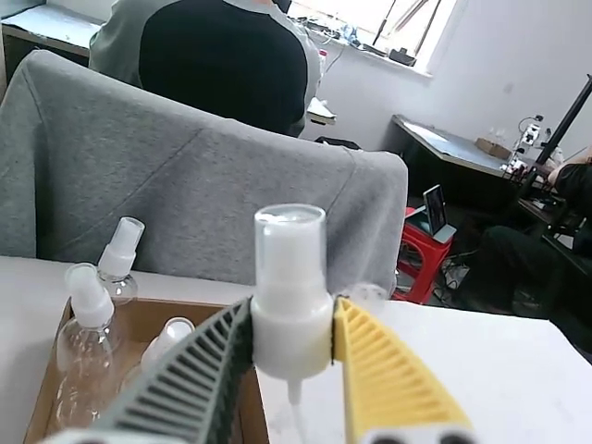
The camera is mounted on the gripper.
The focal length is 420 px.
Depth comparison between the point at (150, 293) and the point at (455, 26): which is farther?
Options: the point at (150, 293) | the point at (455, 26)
the point at (455, 26)
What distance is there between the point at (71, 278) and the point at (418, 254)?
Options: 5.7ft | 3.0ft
5.7ft
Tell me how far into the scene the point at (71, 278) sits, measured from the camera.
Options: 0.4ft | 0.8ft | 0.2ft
0.8ft
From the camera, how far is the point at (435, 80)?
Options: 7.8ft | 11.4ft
7.8ft
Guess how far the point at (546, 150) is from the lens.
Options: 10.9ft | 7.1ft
7.1ft
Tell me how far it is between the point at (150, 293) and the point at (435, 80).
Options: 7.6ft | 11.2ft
7.6ft
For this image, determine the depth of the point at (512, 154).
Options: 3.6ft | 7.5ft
7.5ft
